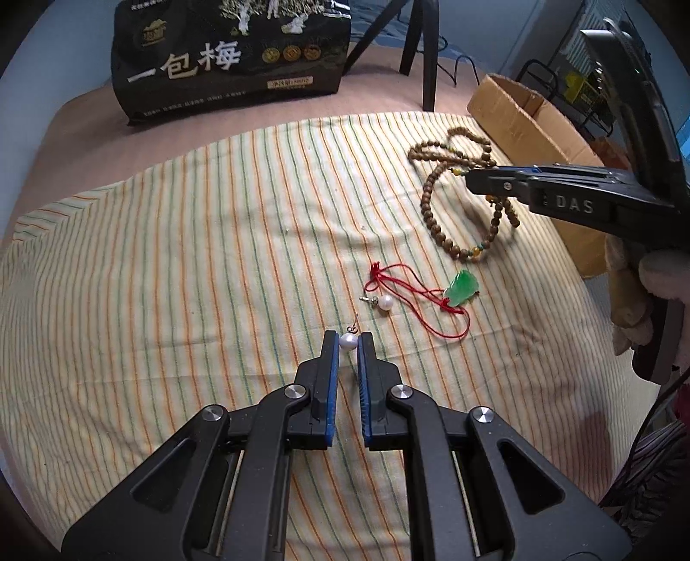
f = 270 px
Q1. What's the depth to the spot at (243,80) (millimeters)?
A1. 186 mm or so.

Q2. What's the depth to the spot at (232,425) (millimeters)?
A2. 65 mm or so.

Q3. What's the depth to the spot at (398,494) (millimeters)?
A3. 102 mm or so.

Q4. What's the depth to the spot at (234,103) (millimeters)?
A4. 207 mm or so.

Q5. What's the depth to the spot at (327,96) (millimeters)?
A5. 237 mm or so.

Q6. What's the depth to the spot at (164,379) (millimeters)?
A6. 106 mm or so.

